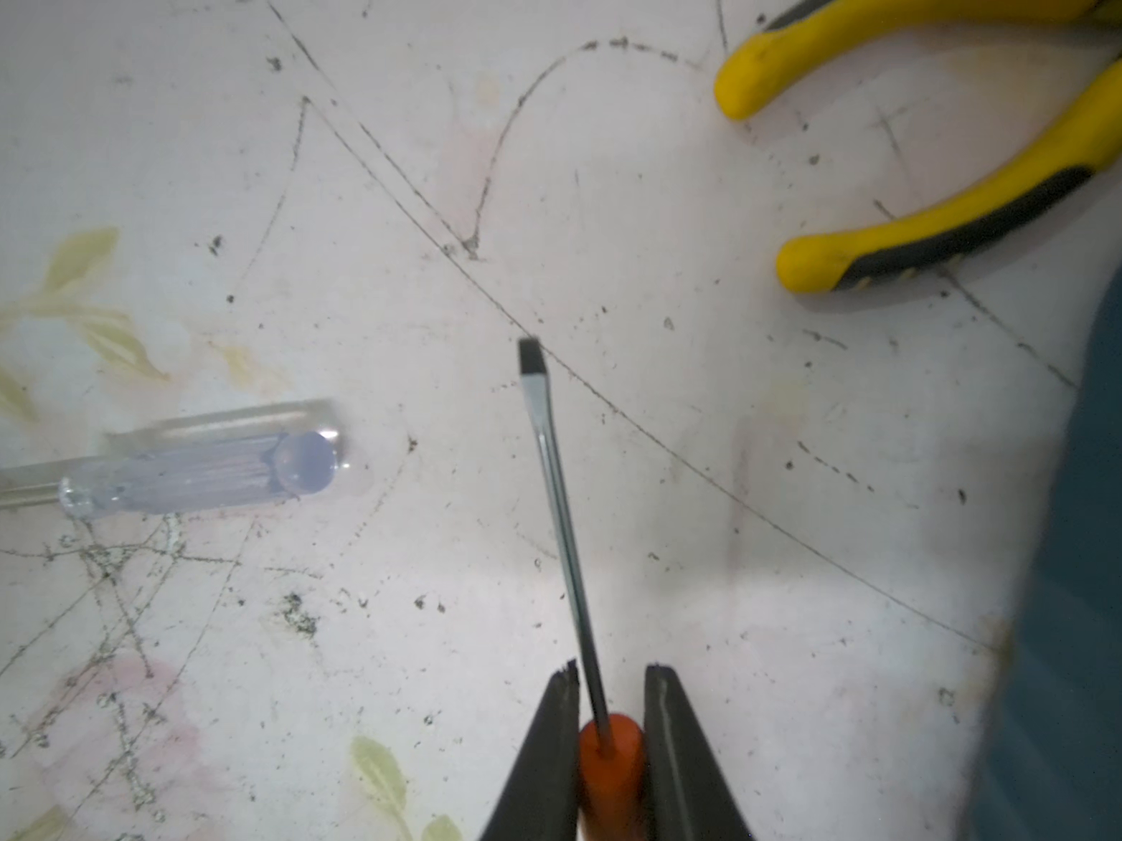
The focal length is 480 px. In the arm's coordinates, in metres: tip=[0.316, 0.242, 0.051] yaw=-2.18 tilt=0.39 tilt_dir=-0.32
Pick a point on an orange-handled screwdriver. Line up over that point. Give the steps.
Orange-handled screwdriver: at (608, 753)
Going straight down, the gripper lands at: (625, 608)
Error right in the picture ≈ 0.002 m
Error up in the picture ≈ 0.008 m, ignoring height (the point only appears below the landing spot because of the viewpoint)
Picture right, in the arm's axes = (cos(yaw), sin(yaw)) = (cos(-2.18), sin(-2.18)) = (-0.572, -0.820)
Picture up, in the arm's axes = (-sin(yaw), cos(yaw)) = (0.820, -0.572)
Move = error right × picture right + error up × picture up = 0.002 × (-0.572, -0.820) + 0.008 × (0.820, -0.572) = (0.005, -0.006) m
New position = tip + move = (0.316, 0.242) + (0.005, -0.006) = (0.321, 0.236) m
Length of the move = √(0.005² + (-0.006)²) = 0.008 m
Lined up already (within 0.02 m)? 0.008 < 0.02, so yes
